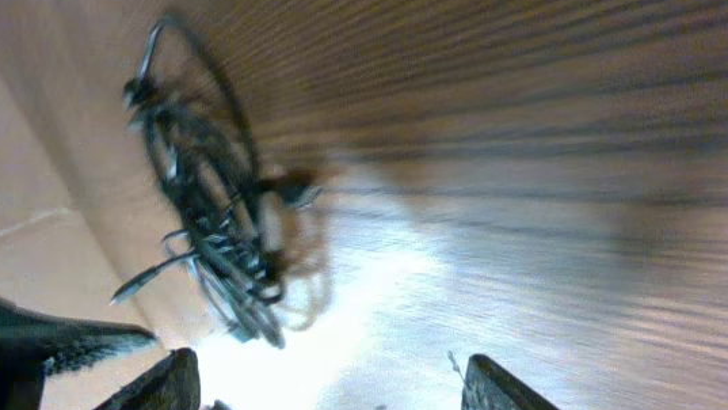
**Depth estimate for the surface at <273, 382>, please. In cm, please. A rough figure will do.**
About 34 cm

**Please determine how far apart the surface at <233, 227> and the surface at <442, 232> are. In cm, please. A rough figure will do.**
About 12 cm

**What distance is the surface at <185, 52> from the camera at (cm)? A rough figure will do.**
About 20 cm

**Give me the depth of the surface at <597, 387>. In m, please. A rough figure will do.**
About 0.11 m

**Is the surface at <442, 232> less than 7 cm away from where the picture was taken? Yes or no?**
No

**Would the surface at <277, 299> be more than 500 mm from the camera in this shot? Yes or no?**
No

